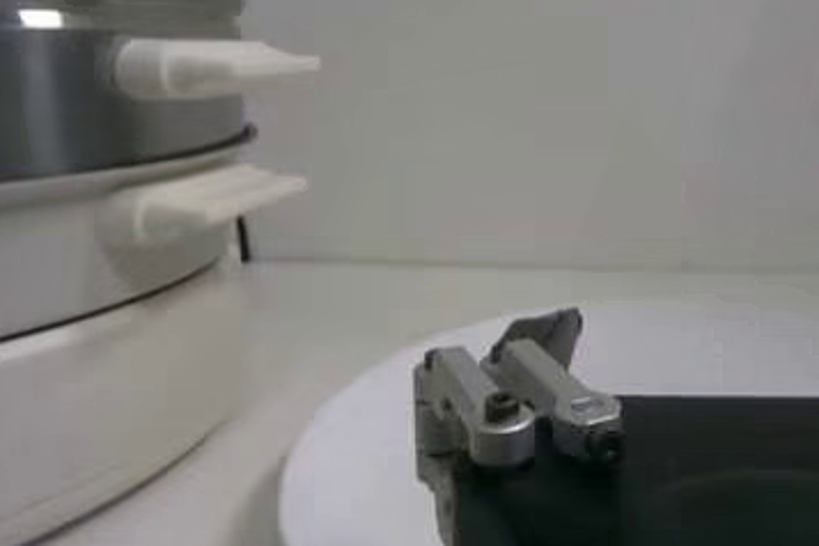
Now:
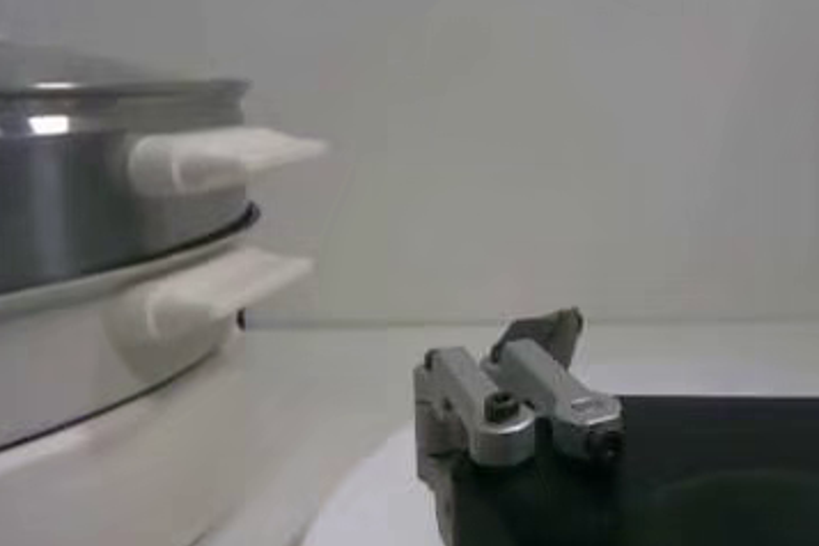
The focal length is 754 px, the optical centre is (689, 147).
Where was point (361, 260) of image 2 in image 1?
[365, 198]
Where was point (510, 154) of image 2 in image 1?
[515, 95]
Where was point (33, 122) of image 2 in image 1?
[24, 15]
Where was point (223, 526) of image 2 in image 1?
[219, 440]
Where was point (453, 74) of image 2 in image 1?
[459, 12]
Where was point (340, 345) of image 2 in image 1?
[343, 280]
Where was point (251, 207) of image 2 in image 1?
[248, 127]
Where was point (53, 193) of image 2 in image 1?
[40, 88]
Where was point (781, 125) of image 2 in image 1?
[790, 72]
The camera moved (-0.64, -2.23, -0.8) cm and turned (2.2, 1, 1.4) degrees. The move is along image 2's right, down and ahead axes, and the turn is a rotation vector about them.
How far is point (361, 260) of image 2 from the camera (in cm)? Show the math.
In image 1: (365, 198)
Lens distortion: small
Corrected for the turn = (365, 198) rotated by (-2.2, -1, -1.4) degrees = (350, 236)
Disparity in y = 236 - 260 = -24 px
Pixels from centre = 236 - 147 = 89 px
Depth = (focal length × move down - pixels from centre × move ahead) / disparity = (754 × (-2.23) - 89 × (-0.8)) / (-24) = (-1681.42 - (-71.2)) / (-24) = -1610.22 / (-24) = 67.1 cm
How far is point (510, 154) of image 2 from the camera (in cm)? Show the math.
In image 1: (515, 95)
Lens distortion: small
Corrected for the turn = (515, 95) rotated by (-2.2, -1, -1.4) degrees = (501, 128)
Disparity in y = 128 - 154 = -26 px
Pixels from centre = 128 - 147 = -19 px
Depth = (focal length × move down - pixels from centre × move ahead) / disparity = (754 × (-2.23) - (-19) × (-0.8)) / (-26) = (-1681.42 - 15.2) / (-26) = -1696.62 / (-26) = 65.3 cm
